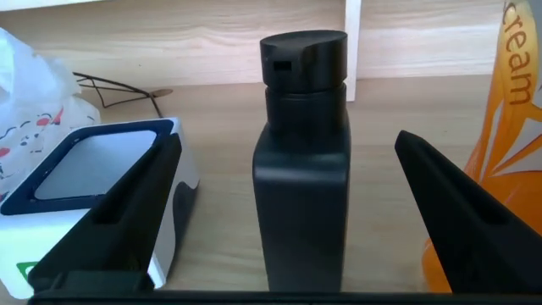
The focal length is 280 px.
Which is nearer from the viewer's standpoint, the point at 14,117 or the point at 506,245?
the point at 506,245

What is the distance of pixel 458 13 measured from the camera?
387 millimetres

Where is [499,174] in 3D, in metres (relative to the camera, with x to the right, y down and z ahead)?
(0.092, 0.009, 0.114)

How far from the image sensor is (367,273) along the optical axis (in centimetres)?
17.6

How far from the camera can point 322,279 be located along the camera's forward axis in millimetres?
122

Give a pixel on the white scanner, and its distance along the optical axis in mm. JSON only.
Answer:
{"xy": [93, 183], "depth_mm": 179}

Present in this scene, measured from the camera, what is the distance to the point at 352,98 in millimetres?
398

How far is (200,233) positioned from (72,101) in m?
0.263

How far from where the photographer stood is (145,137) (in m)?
0.217

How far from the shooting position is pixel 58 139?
306 mm

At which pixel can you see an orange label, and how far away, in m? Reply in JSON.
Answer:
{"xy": [500, 127], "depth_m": 0.114}

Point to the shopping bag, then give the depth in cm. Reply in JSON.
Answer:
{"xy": [35, 85], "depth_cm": 30.9}

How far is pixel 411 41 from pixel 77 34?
58.4 cm

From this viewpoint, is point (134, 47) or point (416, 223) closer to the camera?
point (416, 223)

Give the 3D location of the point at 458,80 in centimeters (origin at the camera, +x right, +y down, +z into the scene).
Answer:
(27.6, -10.5, 41.5)

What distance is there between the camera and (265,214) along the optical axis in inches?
4.19

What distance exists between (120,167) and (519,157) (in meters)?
0.214

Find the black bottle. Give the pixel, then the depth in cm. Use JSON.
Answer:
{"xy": [302, 169], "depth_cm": 9.5}

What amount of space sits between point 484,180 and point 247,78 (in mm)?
446

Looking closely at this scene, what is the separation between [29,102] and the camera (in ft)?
0.941

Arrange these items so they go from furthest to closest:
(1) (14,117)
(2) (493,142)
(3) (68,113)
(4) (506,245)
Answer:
(3) (68,113)
(1) (14,117)
(2) (493,142)
(4) (506,245)
